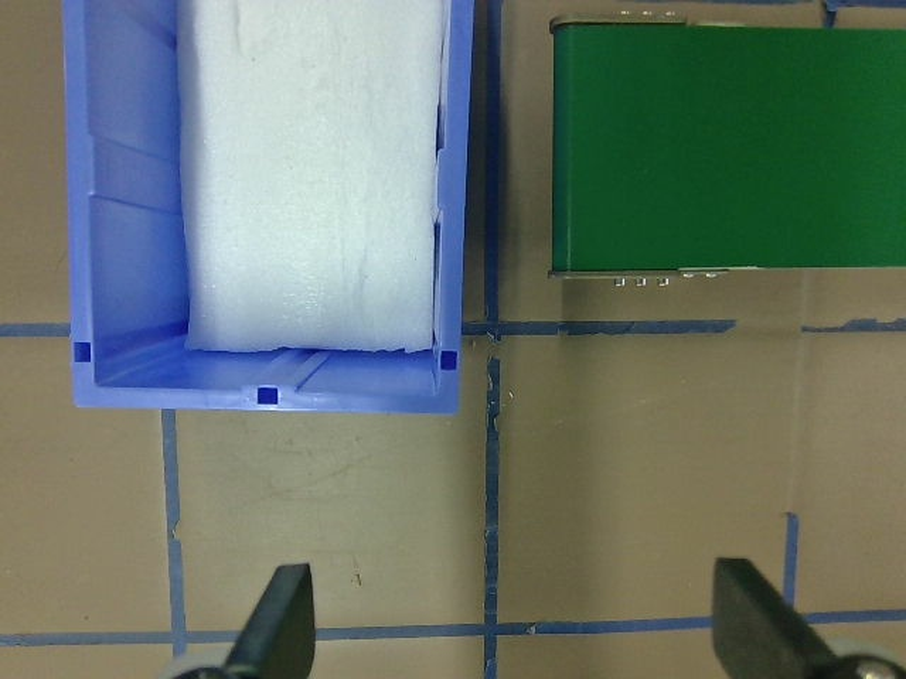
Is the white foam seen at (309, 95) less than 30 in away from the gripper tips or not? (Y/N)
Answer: Y
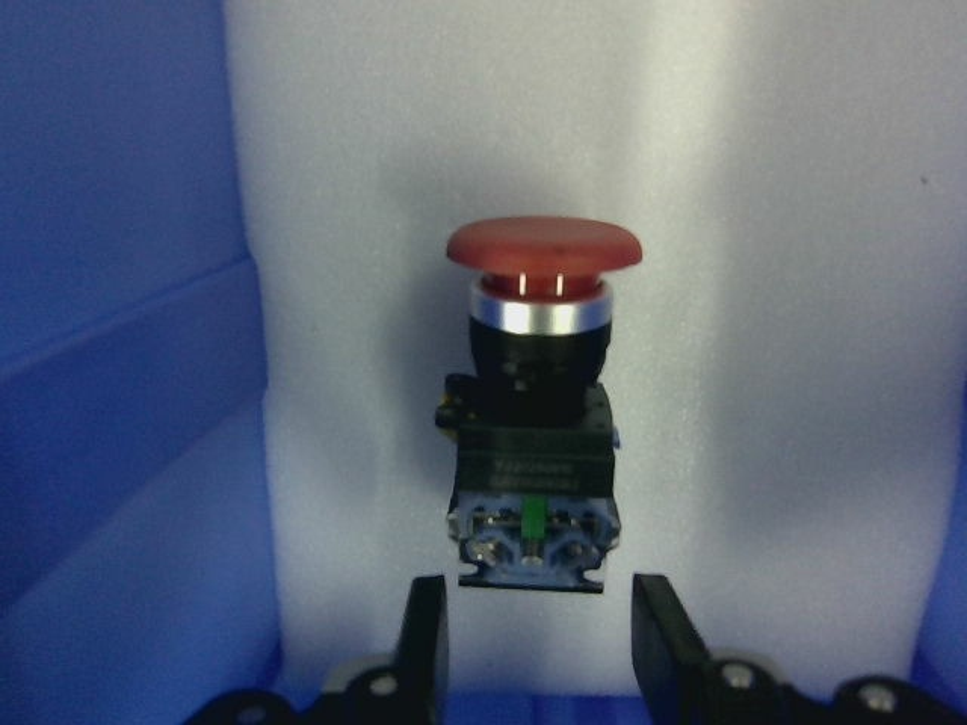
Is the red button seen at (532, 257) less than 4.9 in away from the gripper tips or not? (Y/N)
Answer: Y
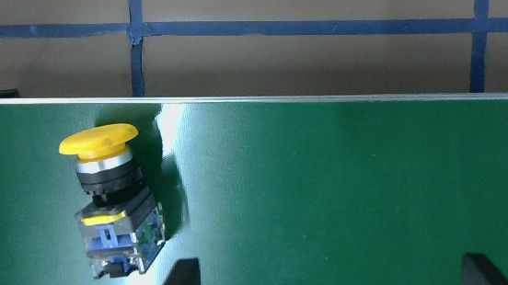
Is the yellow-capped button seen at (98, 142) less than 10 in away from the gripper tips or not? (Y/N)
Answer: Y
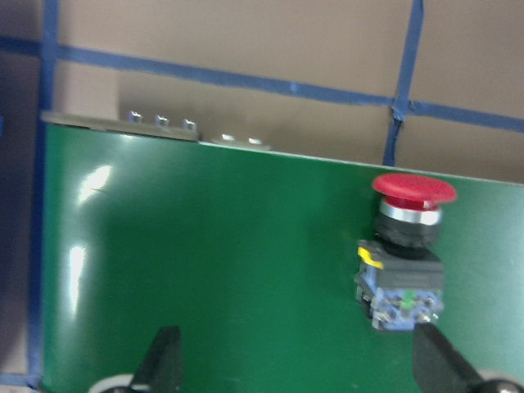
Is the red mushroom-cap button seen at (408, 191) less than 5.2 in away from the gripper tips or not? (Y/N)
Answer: Y
